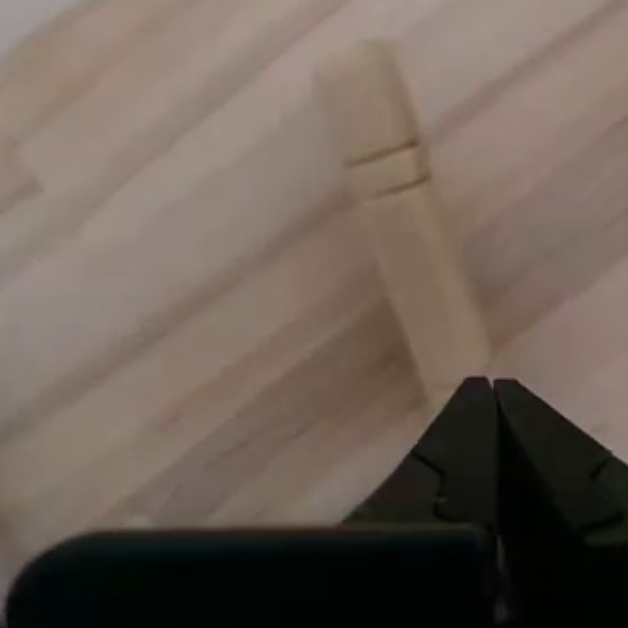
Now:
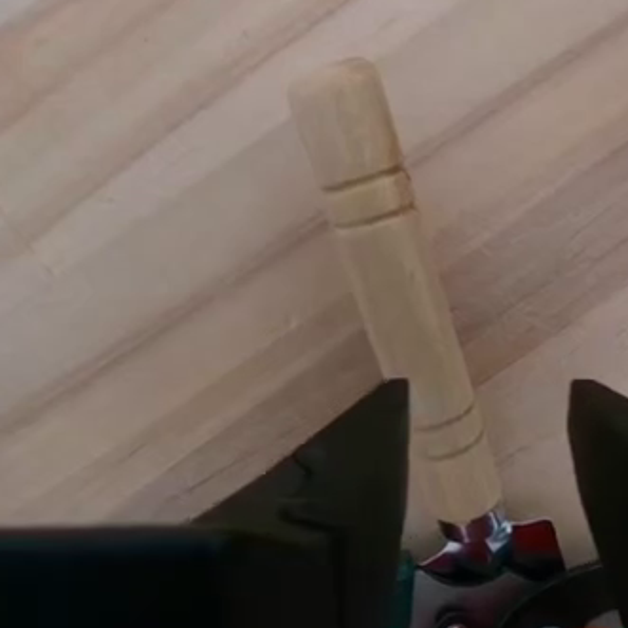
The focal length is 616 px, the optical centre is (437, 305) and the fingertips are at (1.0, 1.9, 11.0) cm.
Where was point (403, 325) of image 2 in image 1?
[425, 292]
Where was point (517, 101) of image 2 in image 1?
[524, 77]
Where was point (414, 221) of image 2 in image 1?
[433, 191]
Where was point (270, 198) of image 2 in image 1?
[293, 178]
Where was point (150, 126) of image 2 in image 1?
[180, 113]
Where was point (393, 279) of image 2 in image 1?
[415, 248]
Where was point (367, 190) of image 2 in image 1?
[388, 163]
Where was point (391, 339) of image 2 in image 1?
[414, 304]
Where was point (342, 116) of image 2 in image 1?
[363, 94]
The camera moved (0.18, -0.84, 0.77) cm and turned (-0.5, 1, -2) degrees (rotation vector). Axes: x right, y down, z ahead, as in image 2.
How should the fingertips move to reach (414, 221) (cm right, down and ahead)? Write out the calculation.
Same point in image 1: (433, 191)
Lens distortion: small
Without the rotation = (433, 191) rotated by (0.5, -1, 2) degrees = (426, 185)
Parallax in y = 185 - 221 = -36 px
Pixels from centre = 185 - 305 = -120 px
Depth = (focal length · move down - pixels from centre · move ahead) / parallax = (616 · (-0.84) - (-120) · 0.77) / (-36) = (-517.44 - (-92.4)) / (-36) = -425.04 / (-36) = 11.8 cm
Right of the camera = (x - centre x) · depth / focal length = (414 - 437) · 11.8 / 616 = -0.4 cm
Down from the camera = (y - centre y) · depth / focal length = (221 - 305) · 11.8 / 616 = -1.6 cm
Offset = (right, down, depth) - fingertips = (-0.4, -1.6, 11.8) - (1.0, 1.9, 11.0) = (-1.4, -3.5, 0.8) cm
Is that point where the fingertips would close? no
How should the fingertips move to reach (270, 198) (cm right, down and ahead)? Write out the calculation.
Same point in image 1: (293, 178)
Lens distortion: small
Without the rotation = (293, 178) rotated by (0.5, -1, 2) degrees = (286, 167)
Parallax in y = 167 - 198 = -31 px
Pixels from centre = 167 - 305 = -138 px
Depth = (focal length · move down - pixels from centre · move ahead) / parallax = (616 · (-0.84) - (-138) · 0.77) / (-31) = (-517.44 - (-106.26)) / (-31) = -411.18 / (-31) = 13.3 cm
Right of the camera = (x - centre x) · depth / focal length = (270 - 437) · 13.3 / 616 = -3.6 cm
Down from the camera = (y - centre y) · depth / focal length = (198 - 305) · 13.3 / 616 = -2.3 cm
Offset = (right, down, depth) - fingertips = (-3.6, -2.3, 13.3) - (1.0, 1.9, 11.0) = (-4.6, -4.2, 2.3) cm
Is that point where the fingertips would close? no
